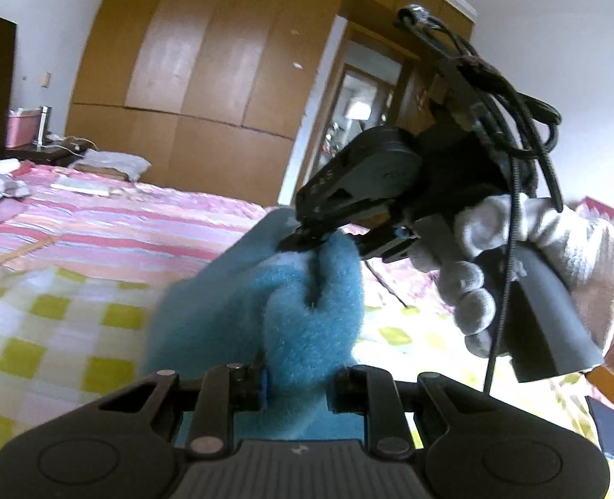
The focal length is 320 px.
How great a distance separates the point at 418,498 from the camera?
0.131 feet

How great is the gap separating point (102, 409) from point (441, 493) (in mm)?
83

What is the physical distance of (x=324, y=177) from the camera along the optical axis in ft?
0.57

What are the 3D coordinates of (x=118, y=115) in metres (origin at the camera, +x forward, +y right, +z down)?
(1.695, -1.229, -0.919)

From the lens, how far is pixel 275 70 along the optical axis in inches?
75.53

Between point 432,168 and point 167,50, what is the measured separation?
2.18m

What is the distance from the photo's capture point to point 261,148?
6.952 ft

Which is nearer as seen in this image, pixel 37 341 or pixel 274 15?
pixel 37 341

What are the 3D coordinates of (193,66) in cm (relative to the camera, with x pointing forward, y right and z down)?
(174.1, -73.0, -122.2)

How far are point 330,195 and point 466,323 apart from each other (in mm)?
102

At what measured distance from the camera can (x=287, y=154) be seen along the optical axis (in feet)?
7.20

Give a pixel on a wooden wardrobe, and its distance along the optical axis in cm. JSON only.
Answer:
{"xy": [212, 88], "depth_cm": 184.4}

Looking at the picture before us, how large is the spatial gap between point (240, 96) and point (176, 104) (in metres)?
0.43

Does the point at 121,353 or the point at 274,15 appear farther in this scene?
the point at 274,15

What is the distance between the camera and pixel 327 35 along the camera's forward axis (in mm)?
1906

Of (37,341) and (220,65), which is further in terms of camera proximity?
(220,65)

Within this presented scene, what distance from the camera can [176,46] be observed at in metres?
1.64

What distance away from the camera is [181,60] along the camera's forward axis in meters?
1.70
